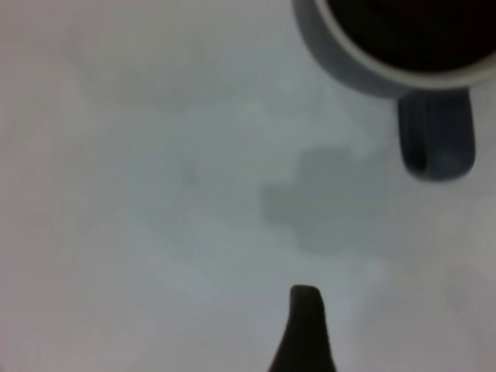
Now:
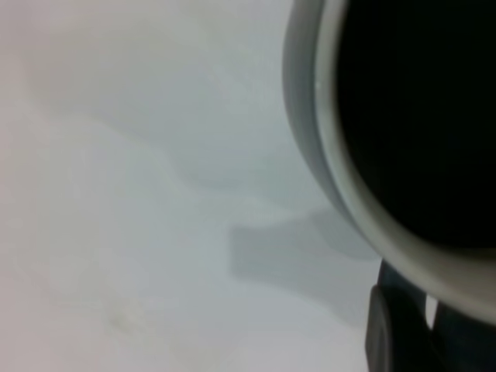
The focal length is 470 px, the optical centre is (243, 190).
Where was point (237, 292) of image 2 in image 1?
[281, 155]
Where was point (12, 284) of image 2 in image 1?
[112, 172]
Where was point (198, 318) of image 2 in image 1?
[253, 181]
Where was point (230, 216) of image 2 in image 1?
[270, 95]
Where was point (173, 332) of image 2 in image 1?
[236, 194]
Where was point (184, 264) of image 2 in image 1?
[239, 138]
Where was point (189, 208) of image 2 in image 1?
[239, 93]
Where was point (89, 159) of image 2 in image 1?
[162, 64]
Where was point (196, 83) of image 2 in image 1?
out of view
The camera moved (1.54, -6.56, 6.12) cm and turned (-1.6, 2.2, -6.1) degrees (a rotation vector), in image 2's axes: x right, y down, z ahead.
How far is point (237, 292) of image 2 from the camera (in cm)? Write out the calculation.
Same point in image 1: (281, 155)
Lens distortion: small
Without the rotation = (281, 155) rotated by (1.6, -2.2, 6.1) degrees = (267, 145)
Parallax in y = 145 − 292 = -147 px
Pixels from centre = 145 − 190 = -45 px
Depth = (focal length × move down − pixels from centre × move ahead) ÷ parallax = (470 × (-6.56) − (-45) × 6.12) ÷ (-147) = (-3083.2 − (-275.4)) ÷ (-147) = -2807.8 ÷ (-147) = 19.1 cm
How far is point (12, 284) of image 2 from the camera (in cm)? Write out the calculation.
Same point in image 1: (112, 172)
Lens distortion: small
Without the rotation = (112, 172) rotated by (1.6, -2.2, 6.1) degrees = (96, 144)
Parallax in y = 144 − 284 = -140 px
Pixels from centre = 144 − 190 = -46 px
Depth = (focal length × move down − pixels from centre × move ahead) ÷ parallax = (470 × (-6.56) − (-46) × 6.12) ÷ (-140) = (-3083.2 − (-281.52)) ÷ (-140) = -2801.68 ÷ (-140) = 20.0 cm
